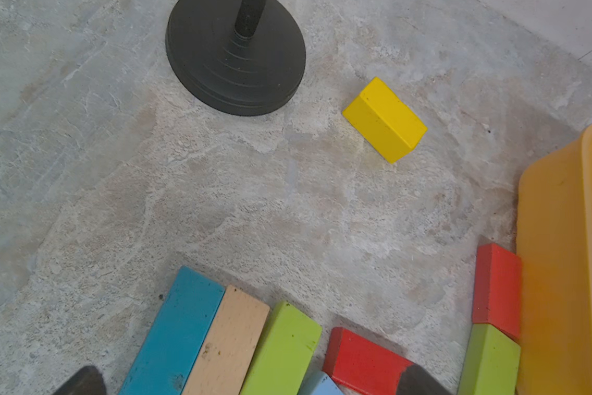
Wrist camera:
Measured from the camera, the farther of the yellow block at (379, 114) and the red block at (362, 366) is the yellow block.
The real-world length of the yellow block at (379, 114) comes to approximately 5.5 centimeters.
